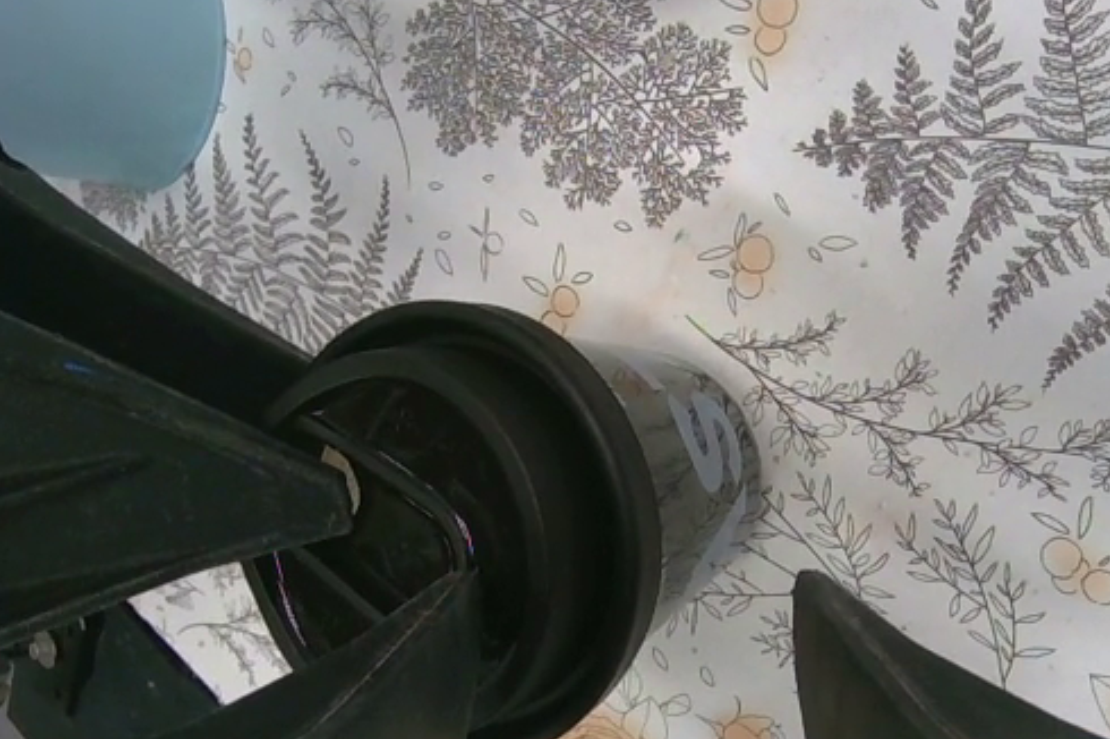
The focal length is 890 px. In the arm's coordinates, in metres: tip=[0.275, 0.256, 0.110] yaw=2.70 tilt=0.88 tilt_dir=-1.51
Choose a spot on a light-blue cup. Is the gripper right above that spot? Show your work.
Light-blue cup: pixel (78, 37)
Where the gripper would land: (641, 591)
Error right in the picture ≈ -0.234 m
Error up in the picture ≈ 0.142 m
Picture right, in the arm's axes = (cos(yaw), sin(yaw)) = (cos(2.70), sin(2.70)) = (-0.904, 0.427)
Picture up, in the arm's axes = (-sin(yaw), cos(yaw)) = (-0.427, -0.904)
Move = error right × picture right + error up × picture up = -0.234 × (-0.904, 0.427) + 0.142 × (-0.427, -0.904) = (0.151, -0.228) m
New position = tip + move = (0.275, 0.256) + (0.151, -0.228) = (0.426, 0.028) m
Length of the move = √(0.151² + (-0.228)²) = 0.273 m
Lined up (within 0.02 m)? 0.273 ≥ 0.02, so no
